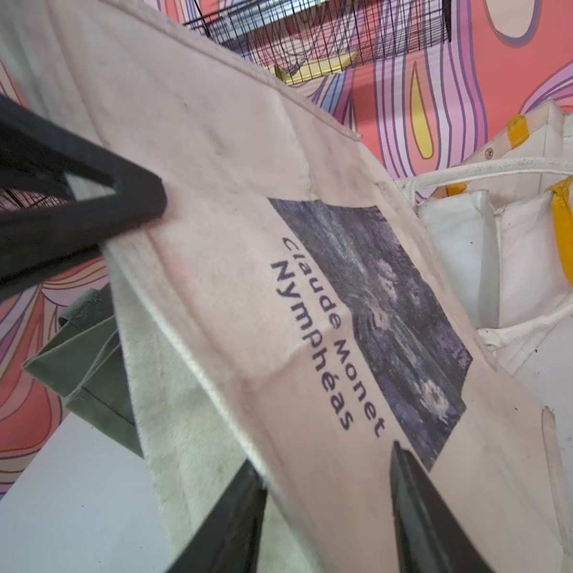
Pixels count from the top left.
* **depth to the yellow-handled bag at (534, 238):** 36 centimetres
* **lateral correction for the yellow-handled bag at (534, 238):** right
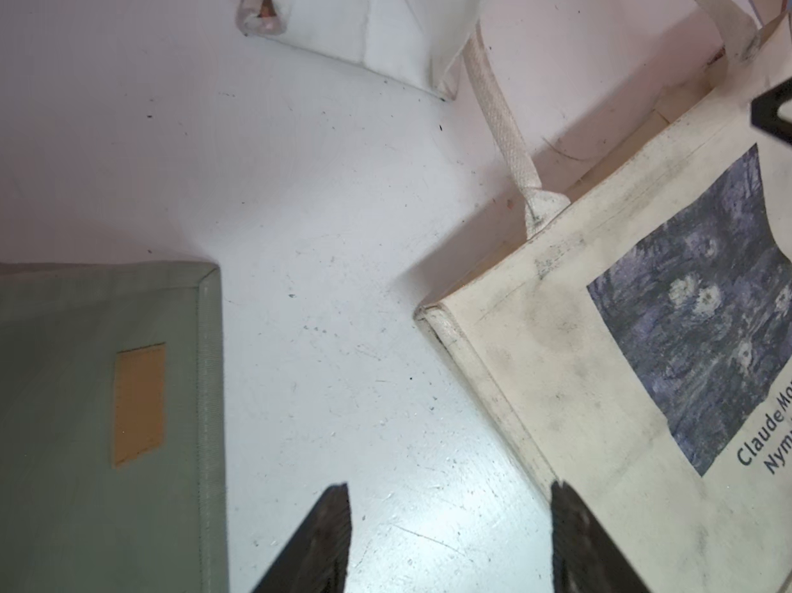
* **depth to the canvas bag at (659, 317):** 31 centimetres
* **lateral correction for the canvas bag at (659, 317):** right
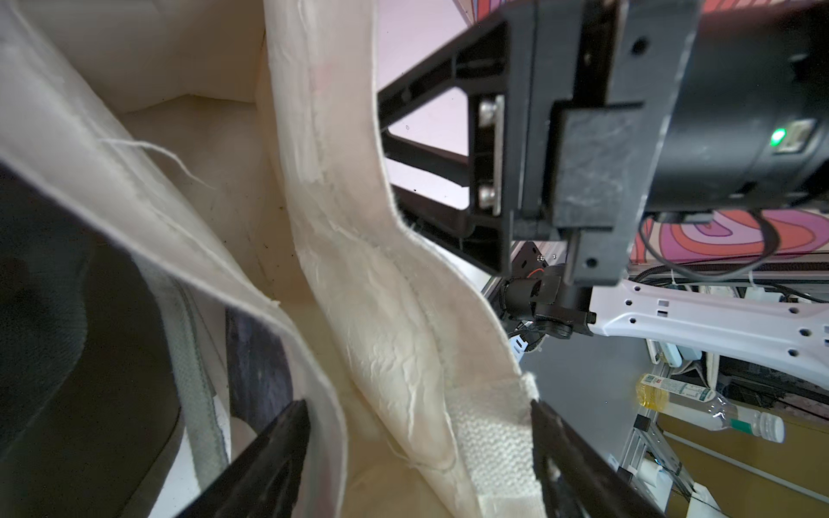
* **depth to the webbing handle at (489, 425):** 10 centimetres
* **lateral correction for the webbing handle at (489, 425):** right
